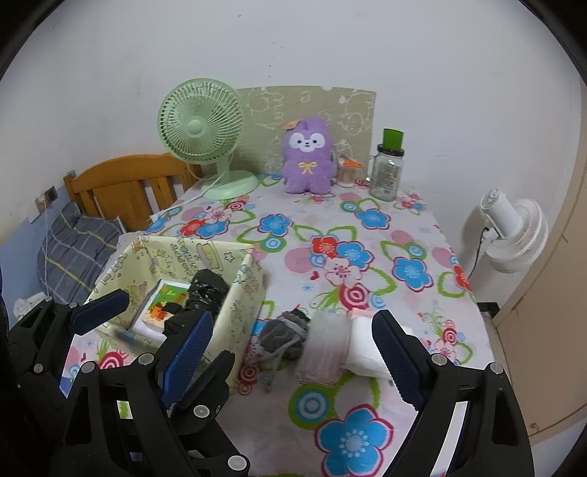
- What's the camera's distance to the green lid @ (393, 140)?
- The depth is 0.457m.
- What's the camera's distance to the cream patterned fabric box @ (242, 294)?
- The depth is 0.228m.
- What's the camera's distance to the picture book @ (161, 305)?
- The depth is 0.270m.
- What's the camera's distance to point (298, 250)?
- The depth is 0.408m.
